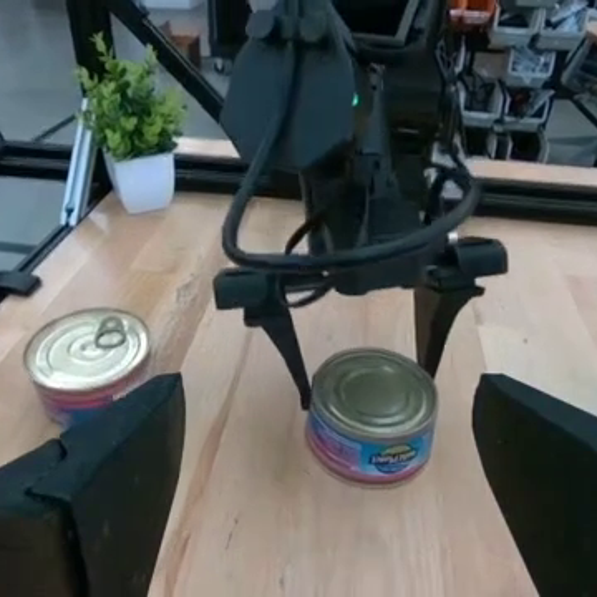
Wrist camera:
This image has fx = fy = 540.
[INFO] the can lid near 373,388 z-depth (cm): 33.2
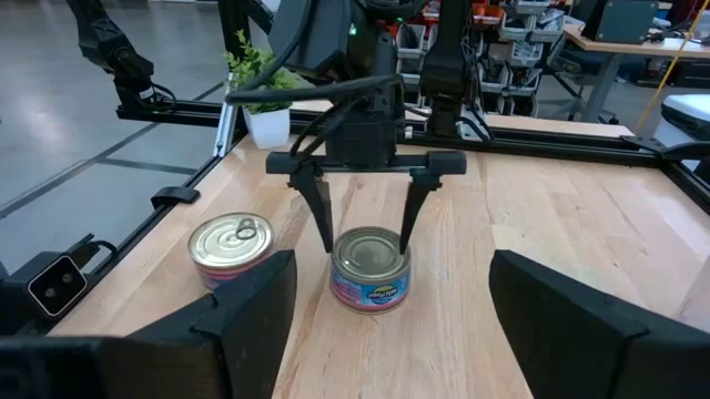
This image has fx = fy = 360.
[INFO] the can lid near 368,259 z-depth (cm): 34.7
